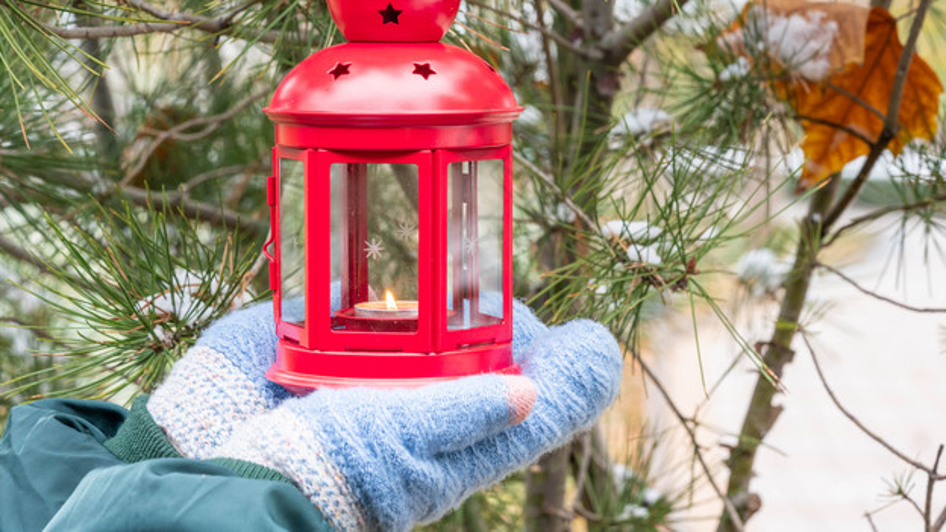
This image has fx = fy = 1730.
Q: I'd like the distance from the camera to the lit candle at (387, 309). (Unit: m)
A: The distance from the camera to the lit candle at (387, 309) is 0.892 meters.
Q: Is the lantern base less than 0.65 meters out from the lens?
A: no
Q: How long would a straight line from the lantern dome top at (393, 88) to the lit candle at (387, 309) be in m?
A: From the lantern dome top at (393, 88) to the lit candle at (387, 309) it is 0.133 meters.
